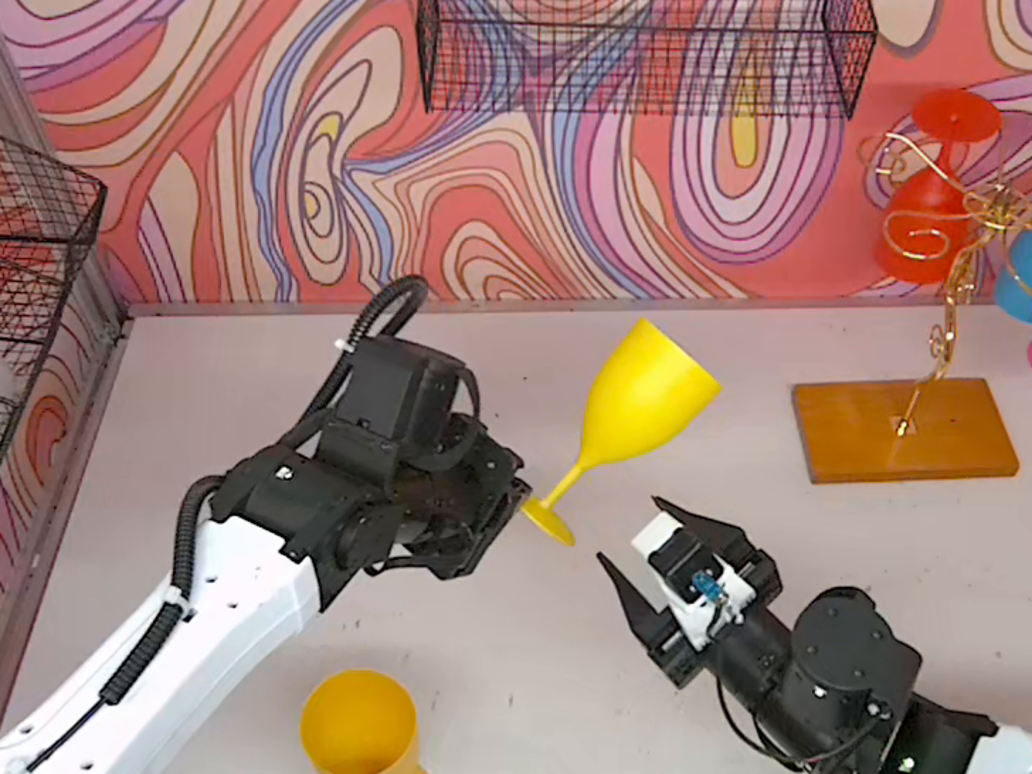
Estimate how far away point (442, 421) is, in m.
0.629
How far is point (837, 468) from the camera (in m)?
1.094
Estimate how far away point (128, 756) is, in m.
0.445
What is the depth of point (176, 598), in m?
0.481
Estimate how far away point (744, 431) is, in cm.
111.0
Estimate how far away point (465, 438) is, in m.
0.710
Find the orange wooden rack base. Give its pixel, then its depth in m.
(913, 428), 1.103 m
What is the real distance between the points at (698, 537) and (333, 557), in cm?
26.4
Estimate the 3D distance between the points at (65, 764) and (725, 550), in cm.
40.7
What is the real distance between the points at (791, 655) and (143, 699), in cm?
33.8
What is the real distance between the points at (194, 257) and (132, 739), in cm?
87.1
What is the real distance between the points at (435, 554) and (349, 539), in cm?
17.8
